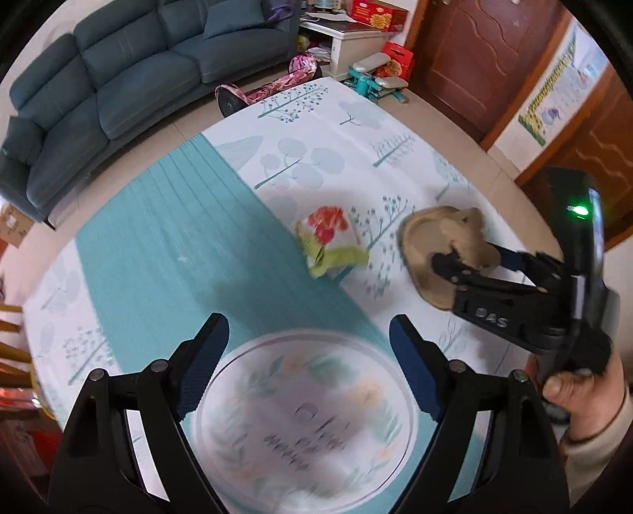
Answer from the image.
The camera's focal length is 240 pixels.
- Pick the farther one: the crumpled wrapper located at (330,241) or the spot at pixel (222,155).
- the spot at pixel (222,155)
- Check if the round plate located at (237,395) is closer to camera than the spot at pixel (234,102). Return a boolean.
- true
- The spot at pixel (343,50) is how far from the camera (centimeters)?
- 116.3 centimeters
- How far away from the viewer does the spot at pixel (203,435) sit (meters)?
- 0.152 meters
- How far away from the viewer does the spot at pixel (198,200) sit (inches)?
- 9.3 inches
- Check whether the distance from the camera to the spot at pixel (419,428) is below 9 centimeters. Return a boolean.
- false
